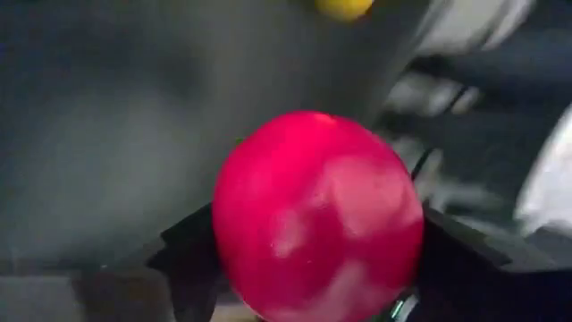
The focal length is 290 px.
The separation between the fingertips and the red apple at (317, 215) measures 5cm.
